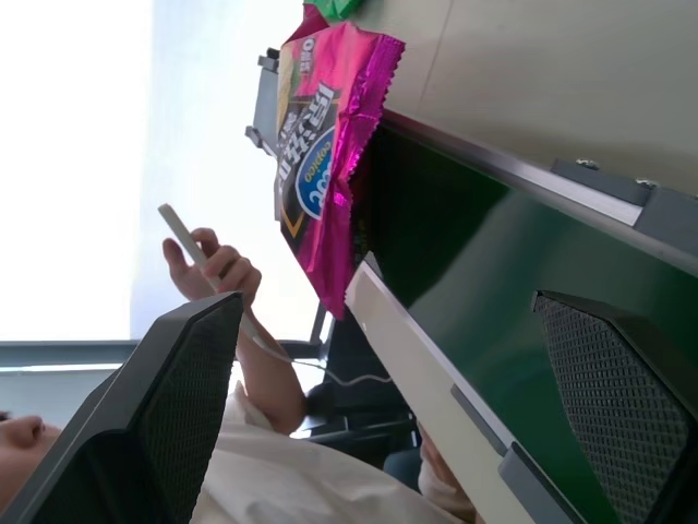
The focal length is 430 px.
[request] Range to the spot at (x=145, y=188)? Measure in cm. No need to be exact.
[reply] The spot at (x=145, y=188) sits about 94 cm away.
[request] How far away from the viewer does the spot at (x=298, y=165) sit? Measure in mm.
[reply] Its depth is about 257 mm.
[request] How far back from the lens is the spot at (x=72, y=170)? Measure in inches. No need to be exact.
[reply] Depth: 36 in.
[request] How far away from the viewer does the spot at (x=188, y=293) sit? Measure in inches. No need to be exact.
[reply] Roughly 21 in from the viewpoint.
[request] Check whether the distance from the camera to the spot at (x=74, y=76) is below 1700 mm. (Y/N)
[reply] Y
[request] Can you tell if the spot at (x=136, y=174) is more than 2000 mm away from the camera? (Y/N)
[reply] N
